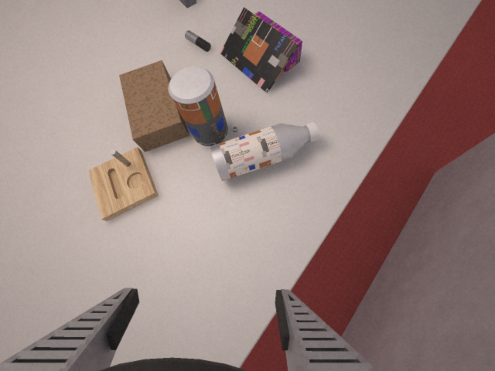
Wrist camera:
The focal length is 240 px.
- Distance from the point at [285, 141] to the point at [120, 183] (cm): 28.5
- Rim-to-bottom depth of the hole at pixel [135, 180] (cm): 0.6
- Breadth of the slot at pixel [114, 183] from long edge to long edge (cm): 1.4
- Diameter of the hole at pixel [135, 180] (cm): 3.0
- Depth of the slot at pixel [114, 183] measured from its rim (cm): 0.9
